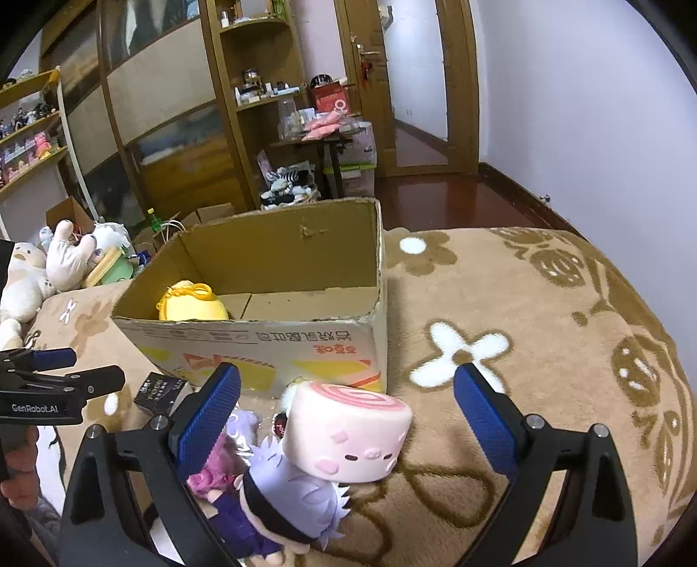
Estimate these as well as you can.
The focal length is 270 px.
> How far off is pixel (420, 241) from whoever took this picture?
I'd say 35.7 cm.
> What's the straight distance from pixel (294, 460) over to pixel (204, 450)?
Best guess: 8.4 cm.
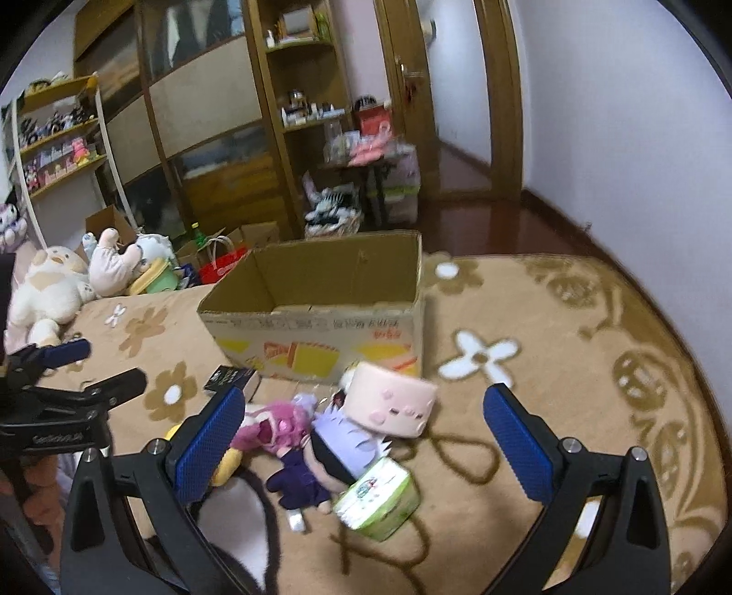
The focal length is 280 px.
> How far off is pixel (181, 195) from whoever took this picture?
I'd say 130.5 cm.
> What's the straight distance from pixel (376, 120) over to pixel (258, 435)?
Best guess: 170.4 cm.
